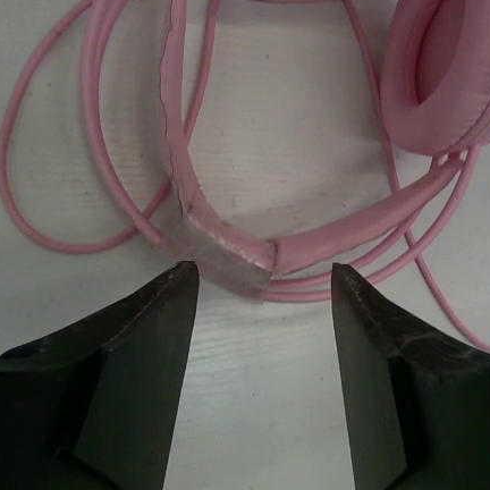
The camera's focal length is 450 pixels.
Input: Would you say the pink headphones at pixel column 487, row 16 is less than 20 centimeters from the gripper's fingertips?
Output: Yes.
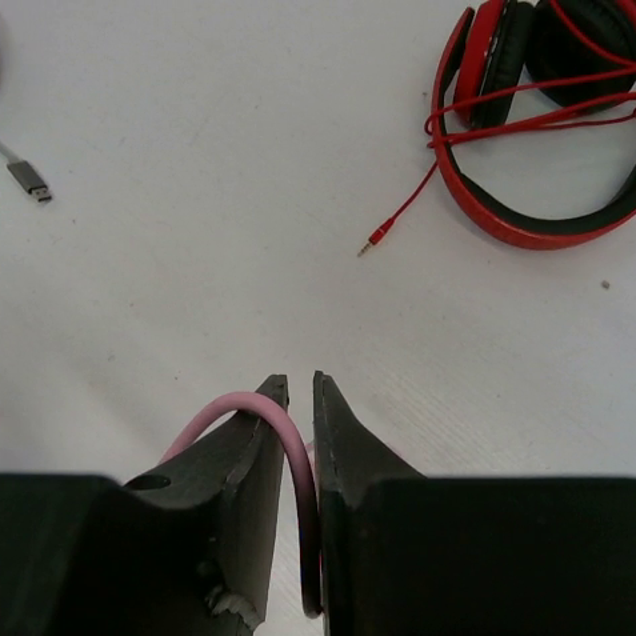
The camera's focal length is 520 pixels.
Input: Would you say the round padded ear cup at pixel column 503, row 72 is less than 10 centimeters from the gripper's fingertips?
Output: No.
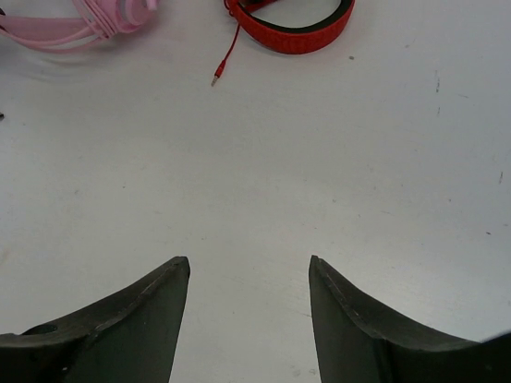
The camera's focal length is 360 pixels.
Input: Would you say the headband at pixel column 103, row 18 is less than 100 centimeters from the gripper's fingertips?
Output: Yes.
